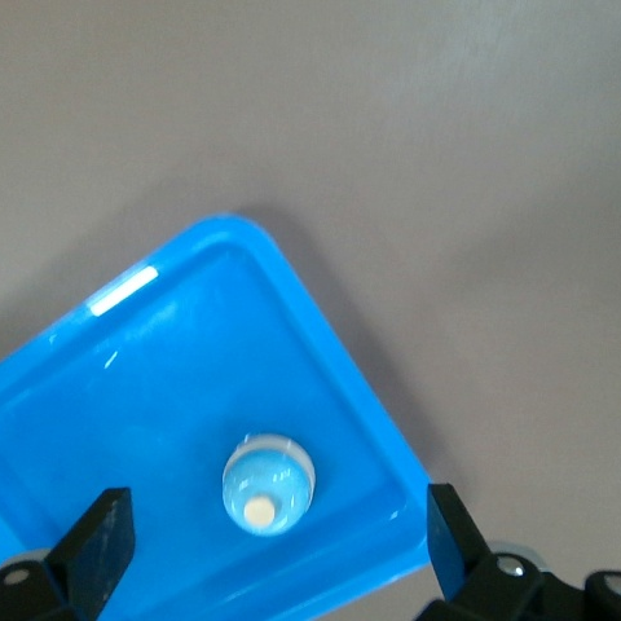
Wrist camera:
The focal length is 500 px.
> Compute the distance from the fingertips to the shallow bright-blue plastic tray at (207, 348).
19.0 cm
